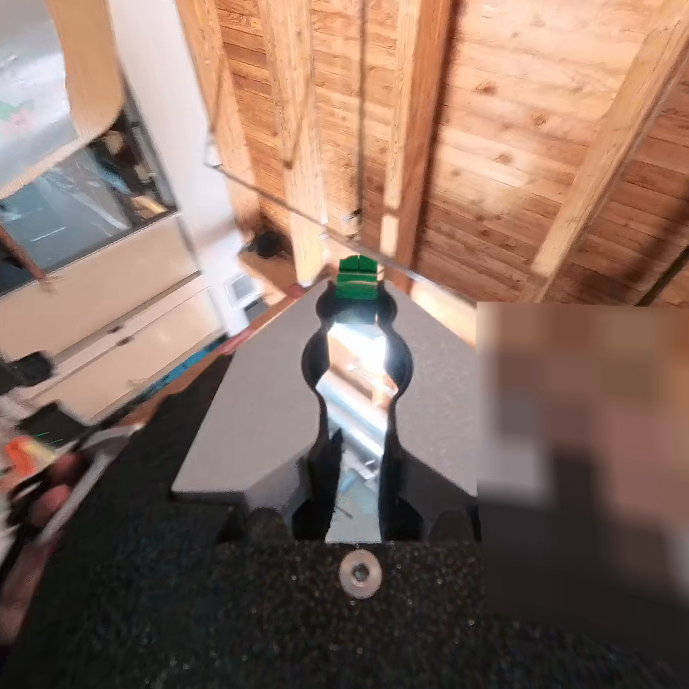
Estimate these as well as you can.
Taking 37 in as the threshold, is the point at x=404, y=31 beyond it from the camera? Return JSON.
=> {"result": true}
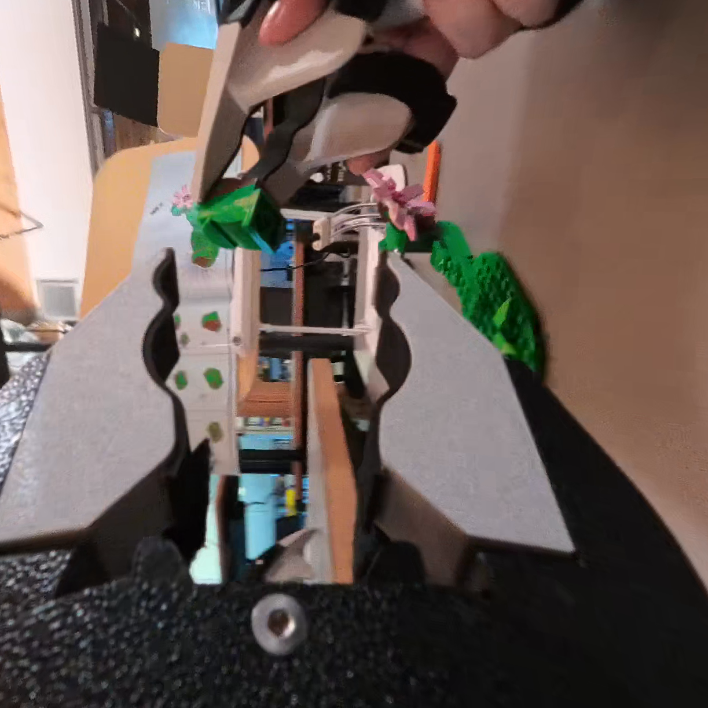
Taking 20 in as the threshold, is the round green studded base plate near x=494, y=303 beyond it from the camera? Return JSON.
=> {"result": false}
